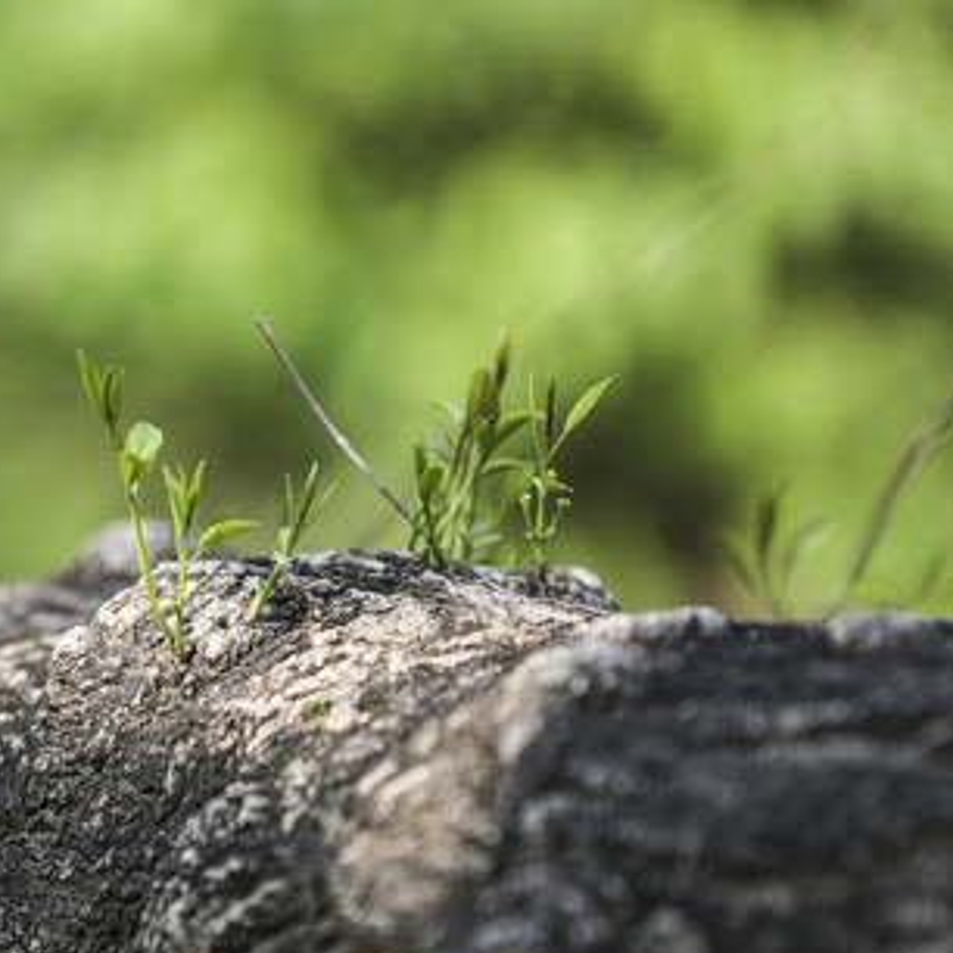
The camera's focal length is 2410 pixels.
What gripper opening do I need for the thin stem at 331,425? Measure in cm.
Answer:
0.2 centimetres
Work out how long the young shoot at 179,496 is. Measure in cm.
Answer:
7.3 centimetres
